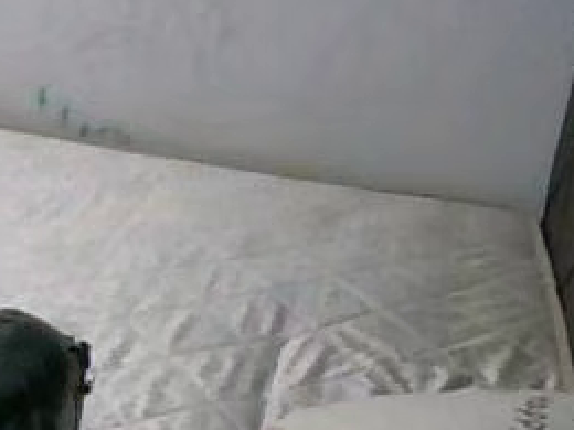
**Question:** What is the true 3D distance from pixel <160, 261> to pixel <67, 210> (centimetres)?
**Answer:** about 19.4 cm

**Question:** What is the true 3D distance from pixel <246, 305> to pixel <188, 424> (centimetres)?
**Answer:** about 24.0 cm

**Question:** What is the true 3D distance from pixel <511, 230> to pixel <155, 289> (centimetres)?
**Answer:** about 55.4 cm

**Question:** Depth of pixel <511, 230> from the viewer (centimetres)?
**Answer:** about 131.1 cm

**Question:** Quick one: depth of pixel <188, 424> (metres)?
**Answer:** about 0.806 m

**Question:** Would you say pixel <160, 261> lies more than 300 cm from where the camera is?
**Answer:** nope

